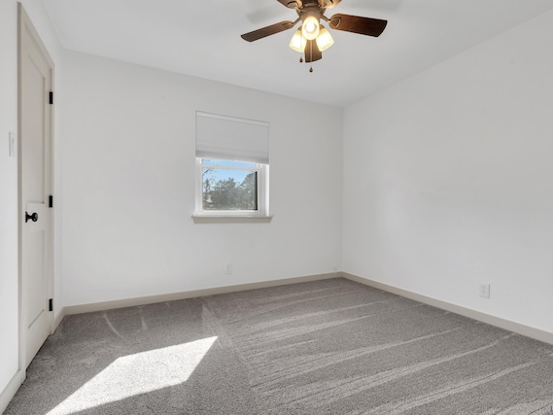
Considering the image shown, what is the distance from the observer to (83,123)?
9.50ft

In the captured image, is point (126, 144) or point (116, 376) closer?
point (116, 376)

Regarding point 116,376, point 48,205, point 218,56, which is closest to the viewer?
point 116,376

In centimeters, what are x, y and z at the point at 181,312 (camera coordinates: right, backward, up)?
(-91, -291, -101)

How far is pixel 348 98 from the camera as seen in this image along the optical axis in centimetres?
401

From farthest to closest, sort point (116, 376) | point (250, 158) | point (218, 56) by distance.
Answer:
point (250, 158) → point (218, 56) → point (116, 376)

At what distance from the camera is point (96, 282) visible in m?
2.96

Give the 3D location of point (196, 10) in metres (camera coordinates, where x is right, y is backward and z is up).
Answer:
(-0.60, -2.28, 1.49)

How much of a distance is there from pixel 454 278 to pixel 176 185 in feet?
9.93

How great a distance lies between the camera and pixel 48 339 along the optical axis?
231 cm

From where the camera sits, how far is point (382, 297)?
3.35 m

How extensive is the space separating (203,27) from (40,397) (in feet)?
8.92

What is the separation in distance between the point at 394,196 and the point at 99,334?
3247 millimetres

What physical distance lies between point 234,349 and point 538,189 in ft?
8.64

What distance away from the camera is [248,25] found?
246cm

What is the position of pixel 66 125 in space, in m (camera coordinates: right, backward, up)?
(-1.94, -2.83, 0.76)

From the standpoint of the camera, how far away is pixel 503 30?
245 cm

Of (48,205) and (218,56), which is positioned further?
(218,56)

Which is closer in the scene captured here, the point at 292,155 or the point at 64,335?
the point at 64,335

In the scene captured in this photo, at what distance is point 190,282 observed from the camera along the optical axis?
3.38 meters

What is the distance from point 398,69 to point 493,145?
1243 mm

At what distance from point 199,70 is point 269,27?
145cm

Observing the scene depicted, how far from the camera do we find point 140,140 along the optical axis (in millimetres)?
3132
